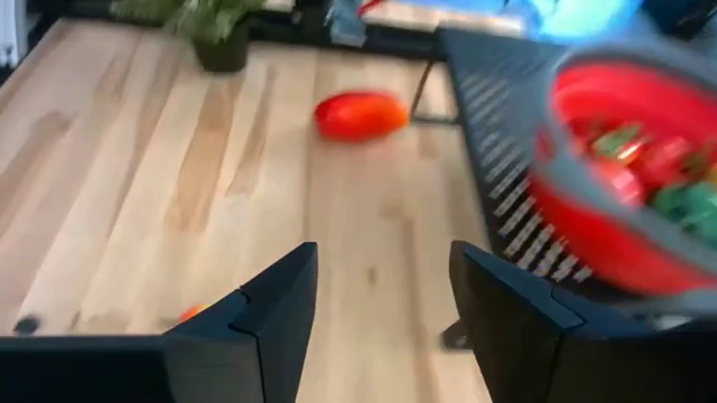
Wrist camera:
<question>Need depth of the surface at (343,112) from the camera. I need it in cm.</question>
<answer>42.5</answer>
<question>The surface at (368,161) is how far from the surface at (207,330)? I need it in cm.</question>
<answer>39.8</answer>
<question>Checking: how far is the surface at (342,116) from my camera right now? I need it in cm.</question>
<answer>42.5</answer>
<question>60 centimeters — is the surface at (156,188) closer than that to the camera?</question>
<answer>yes</answer>
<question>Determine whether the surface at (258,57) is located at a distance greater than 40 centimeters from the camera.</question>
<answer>yes</answer>
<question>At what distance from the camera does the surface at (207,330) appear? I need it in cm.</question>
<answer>5.8</answer>
